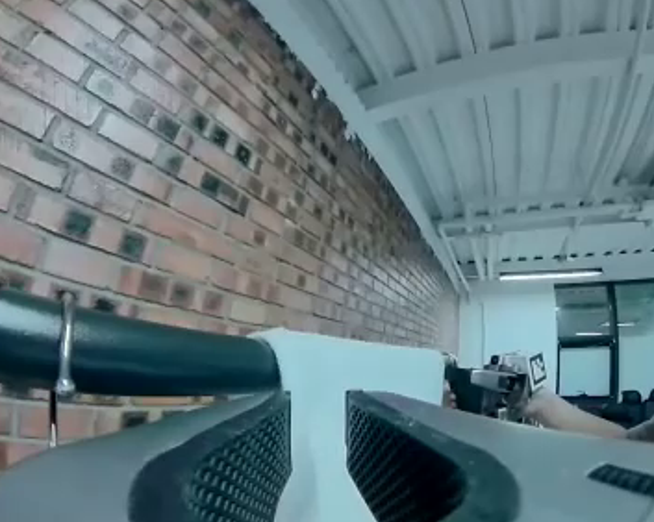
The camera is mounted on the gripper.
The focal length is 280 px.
### Is point column 534, row 189 more in the foreground than point column 125, row 195?
A: No
B: Yes
A

### Measure how far point column 256, row 91 and point column 125, row 195 are from each other.
A: 25.8 centimeters
B: 47.0 centimeters
B

### Quick one: point column 425, row 102 nearer the lens than point column 256, row 91?
A: Yes
B: No
B

